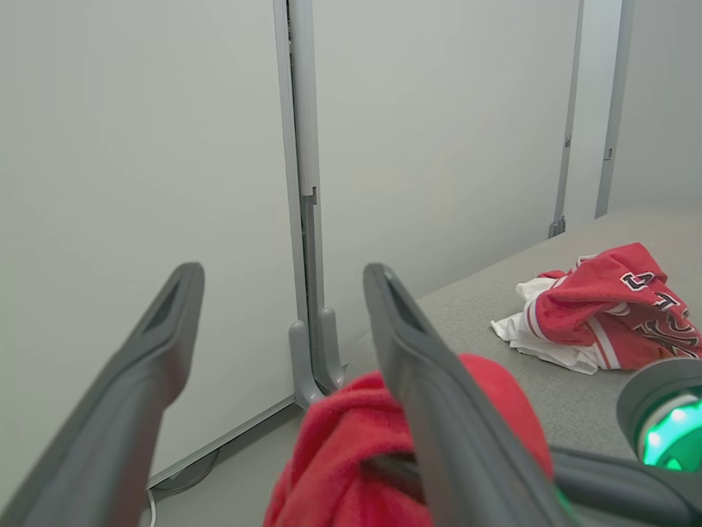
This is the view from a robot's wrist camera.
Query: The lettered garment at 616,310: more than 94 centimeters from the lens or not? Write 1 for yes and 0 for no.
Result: 0
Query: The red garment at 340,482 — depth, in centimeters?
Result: 9.1 centimeters
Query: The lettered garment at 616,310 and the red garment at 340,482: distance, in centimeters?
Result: 45.0 centimeters
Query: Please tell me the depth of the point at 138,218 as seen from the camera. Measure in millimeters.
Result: 573 millimeters
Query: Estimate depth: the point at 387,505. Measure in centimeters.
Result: 9.0 centimeters
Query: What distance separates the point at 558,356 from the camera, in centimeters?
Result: 48.7 centimeters
